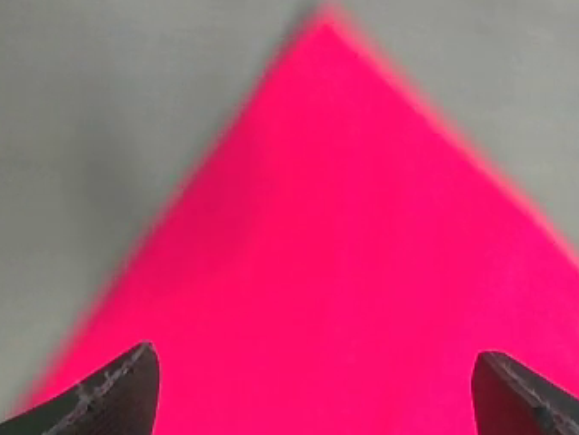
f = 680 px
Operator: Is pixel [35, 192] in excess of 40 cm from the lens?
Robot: No.
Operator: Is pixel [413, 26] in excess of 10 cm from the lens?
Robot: Yes.
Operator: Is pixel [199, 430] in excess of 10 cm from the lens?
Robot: Yes.
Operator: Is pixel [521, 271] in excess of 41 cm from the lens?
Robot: No.
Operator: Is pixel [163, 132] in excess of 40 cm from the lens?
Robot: No.
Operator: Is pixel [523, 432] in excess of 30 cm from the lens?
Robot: No.
